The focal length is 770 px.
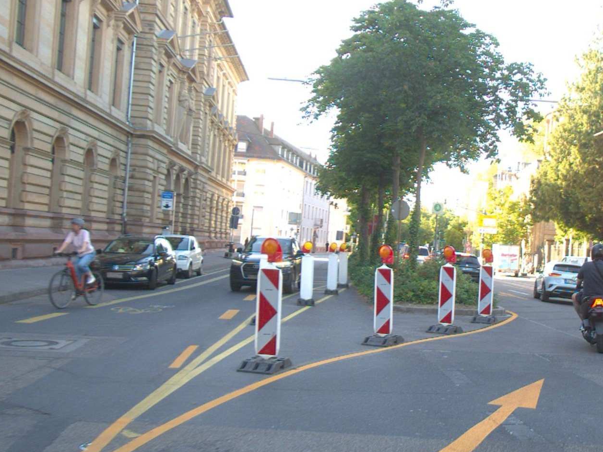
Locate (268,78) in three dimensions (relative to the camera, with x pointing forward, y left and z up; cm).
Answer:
(3541, 147, 633)

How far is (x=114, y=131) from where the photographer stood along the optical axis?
34015mm

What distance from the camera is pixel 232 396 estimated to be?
7.62 meters

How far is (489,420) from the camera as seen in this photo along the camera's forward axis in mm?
6779

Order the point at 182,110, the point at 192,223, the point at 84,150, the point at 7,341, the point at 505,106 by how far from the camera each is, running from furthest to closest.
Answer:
1. the point at 192,223
2. the point at 182,110
3. the point at 84,150
4. the point at 505,106
5. the point at 7,341

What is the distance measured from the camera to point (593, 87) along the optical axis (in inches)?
2130

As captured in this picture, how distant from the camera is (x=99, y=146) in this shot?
3189 cm

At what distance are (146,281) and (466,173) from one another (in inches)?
812

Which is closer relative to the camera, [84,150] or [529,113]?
[529,113]

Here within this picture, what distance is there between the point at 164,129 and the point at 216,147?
24.6 meters

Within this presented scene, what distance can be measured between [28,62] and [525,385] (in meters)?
20.0

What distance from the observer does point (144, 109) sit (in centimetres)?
3645

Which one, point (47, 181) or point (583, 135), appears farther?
point (583, 135)

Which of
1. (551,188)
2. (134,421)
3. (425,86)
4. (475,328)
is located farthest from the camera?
(551,188)

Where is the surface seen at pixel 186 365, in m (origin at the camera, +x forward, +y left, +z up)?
(9.34, 1.35, -1.58)

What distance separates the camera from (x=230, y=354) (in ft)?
33.8

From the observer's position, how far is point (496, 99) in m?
19.3

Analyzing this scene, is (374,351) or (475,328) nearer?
(374,351)

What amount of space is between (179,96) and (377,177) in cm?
1512

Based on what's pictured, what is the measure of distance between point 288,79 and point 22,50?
45.5 ft

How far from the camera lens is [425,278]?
64.9ft

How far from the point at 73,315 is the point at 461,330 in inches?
281

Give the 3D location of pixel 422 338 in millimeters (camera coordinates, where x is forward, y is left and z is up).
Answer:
(12697, -2011, -1777)
